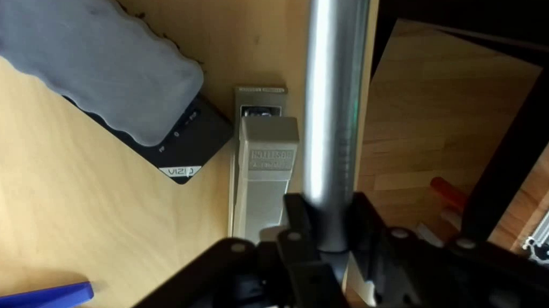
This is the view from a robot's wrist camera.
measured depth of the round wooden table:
no round wooden table in view
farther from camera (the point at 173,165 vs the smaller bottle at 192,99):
no smaller bottle visible
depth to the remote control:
24.4 centimeters
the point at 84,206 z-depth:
28.4 centimeters
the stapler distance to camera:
23.4 centimeters
